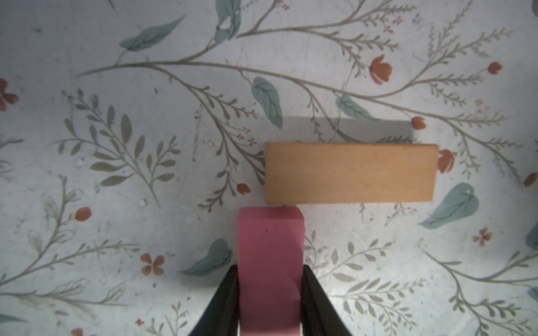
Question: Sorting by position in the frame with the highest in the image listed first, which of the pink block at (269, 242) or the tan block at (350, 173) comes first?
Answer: The tan block.

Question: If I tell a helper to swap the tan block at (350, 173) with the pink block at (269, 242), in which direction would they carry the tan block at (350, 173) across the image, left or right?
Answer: Left.

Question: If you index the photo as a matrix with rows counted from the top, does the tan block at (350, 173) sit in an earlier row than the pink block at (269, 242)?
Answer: Yes.

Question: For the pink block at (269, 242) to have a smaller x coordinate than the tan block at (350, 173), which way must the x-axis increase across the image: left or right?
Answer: Right.

